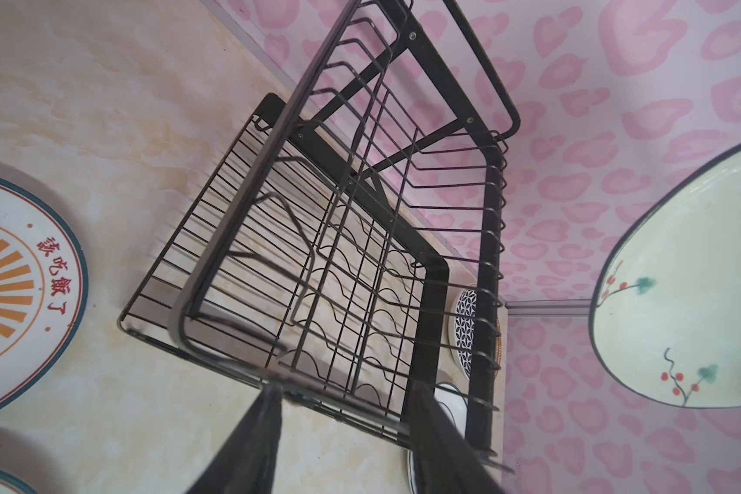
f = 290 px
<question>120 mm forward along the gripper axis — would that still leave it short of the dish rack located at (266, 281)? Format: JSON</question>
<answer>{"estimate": true}</answer>
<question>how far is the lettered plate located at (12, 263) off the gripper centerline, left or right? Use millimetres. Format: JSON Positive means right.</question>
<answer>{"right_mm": -266}</answer>
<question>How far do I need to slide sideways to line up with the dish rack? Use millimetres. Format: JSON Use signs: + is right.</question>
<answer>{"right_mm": -99}</answer>
